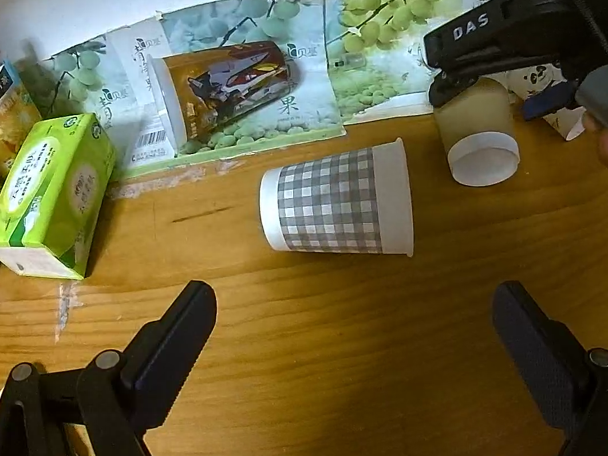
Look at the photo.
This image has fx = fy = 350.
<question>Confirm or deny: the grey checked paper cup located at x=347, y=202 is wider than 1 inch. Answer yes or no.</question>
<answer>yes</answer>
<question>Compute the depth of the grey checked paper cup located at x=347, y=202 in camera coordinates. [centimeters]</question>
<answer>18.3 centimeters</answer>
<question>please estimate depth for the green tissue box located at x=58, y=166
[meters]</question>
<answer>0.198 meters</answer>
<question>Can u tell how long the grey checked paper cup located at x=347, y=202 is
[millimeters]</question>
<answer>83 millimeters</answer>
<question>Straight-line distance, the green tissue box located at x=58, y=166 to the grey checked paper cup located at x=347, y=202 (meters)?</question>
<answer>0.221 meters</answer>
